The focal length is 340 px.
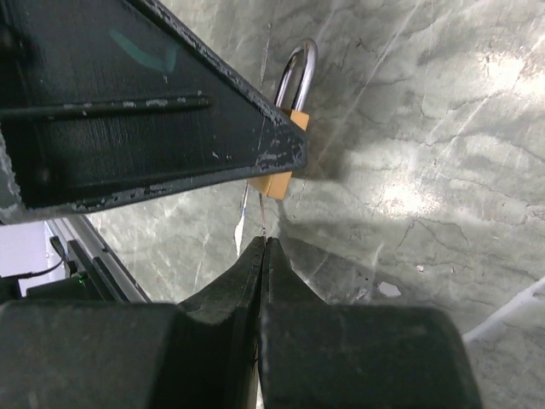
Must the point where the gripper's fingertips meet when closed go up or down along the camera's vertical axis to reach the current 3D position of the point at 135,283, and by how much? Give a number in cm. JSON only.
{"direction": "down", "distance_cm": 6.1}

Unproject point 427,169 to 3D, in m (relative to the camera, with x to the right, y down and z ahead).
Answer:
(0.047, -0.010, 0.105)

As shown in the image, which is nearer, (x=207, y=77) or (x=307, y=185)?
(x=207, y=77)

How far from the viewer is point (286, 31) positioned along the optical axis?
0.456ft

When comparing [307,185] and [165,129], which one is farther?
[307,185]

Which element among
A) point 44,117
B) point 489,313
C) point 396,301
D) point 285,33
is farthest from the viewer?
point 285,33

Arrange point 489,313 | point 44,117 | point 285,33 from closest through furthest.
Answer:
point 44,117
point 489,313
point 285,33

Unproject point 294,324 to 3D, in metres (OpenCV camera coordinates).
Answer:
(0.002, 0.012, 0.032)

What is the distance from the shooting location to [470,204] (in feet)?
0.318

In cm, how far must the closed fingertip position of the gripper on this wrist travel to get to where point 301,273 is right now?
2.0

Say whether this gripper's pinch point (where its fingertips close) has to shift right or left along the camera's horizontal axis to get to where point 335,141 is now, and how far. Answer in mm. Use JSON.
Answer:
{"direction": "right", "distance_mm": 27}

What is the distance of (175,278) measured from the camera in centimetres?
24.8

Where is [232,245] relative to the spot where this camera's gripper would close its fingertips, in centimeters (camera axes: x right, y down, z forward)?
(-2.0, 0.6, 3.9)

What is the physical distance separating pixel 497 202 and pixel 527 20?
46mm

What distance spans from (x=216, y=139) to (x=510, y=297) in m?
0.095

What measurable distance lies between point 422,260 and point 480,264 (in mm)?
17

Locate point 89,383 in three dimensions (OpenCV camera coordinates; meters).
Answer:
(-0.017, 0.016, 0.029)

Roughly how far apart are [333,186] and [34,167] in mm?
96

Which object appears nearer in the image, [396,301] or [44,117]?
[44,117]

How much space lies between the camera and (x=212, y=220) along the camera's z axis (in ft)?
0.655

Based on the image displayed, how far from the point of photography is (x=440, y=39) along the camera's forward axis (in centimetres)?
9.7

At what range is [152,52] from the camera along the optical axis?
8.6cm

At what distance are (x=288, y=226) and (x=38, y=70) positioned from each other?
0.106m

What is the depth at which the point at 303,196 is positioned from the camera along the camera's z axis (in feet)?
0.473

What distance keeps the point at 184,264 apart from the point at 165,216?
0.039m

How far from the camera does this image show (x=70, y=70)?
3.11 inches

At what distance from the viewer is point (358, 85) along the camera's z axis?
0.388ft
